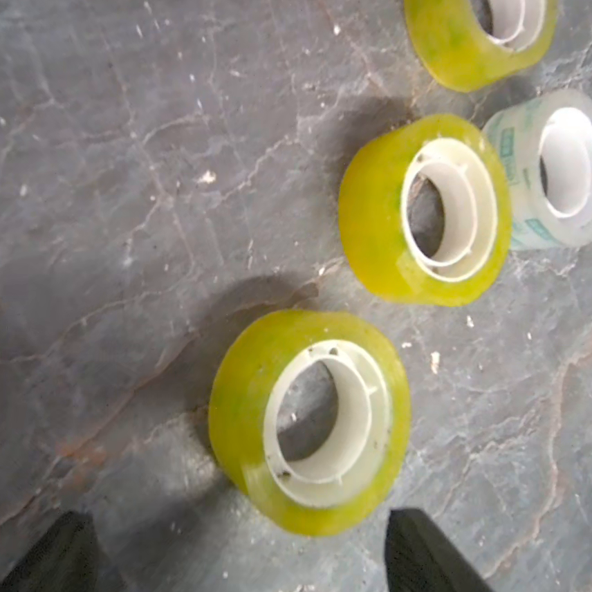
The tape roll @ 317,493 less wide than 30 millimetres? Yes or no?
no
